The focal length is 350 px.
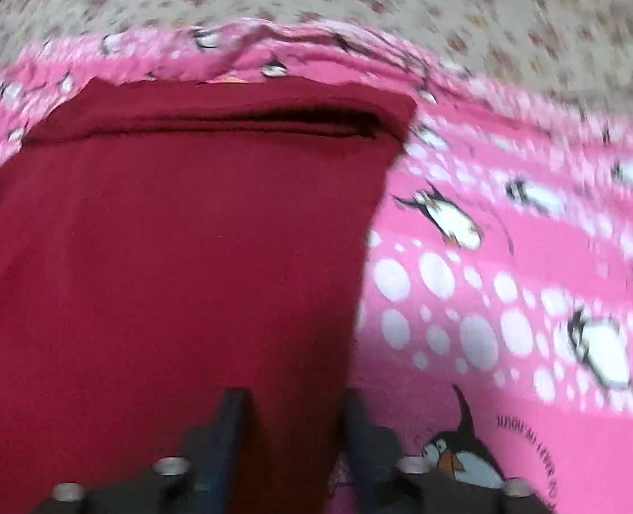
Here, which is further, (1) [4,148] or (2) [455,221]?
(1) [4,148]

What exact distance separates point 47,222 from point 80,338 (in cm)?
10.6

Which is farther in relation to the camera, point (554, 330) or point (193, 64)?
point (193, 64)

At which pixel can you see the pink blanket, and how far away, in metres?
[537,277], 0.167 metres

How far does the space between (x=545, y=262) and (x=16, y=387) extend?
0.29m

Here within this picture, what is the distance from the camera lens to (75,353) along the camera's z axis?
124 mm

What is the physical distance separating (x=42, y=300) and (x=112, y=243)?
5.0cm

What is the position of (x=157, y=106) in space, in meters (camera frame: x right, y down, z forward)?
(-0.136, -0.140, 0.273)

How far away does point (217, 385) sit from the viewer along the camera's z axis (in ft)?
0.39

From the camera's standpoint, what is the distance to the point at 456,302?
14.9 centimetres

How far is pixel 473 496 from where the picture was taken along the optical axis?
2.41 inches

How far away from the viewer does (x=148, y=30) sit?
16.26 inches

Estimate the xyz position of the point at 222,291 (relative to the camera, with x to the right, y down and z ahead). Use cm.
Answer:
(-4.1, 1.4, 14.8)

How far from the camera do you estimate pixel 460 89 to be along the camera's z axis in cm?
37.5

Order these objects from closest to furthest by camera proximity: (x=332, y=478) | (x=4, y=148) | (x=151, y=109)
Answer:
(x=332, y=478) → (x=151, y=109) → (x=4, y=148)

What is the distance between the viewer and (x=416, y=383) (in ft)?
0.41

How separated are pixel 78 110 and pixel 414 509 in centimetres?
42.4

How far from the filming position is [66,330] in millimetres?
131
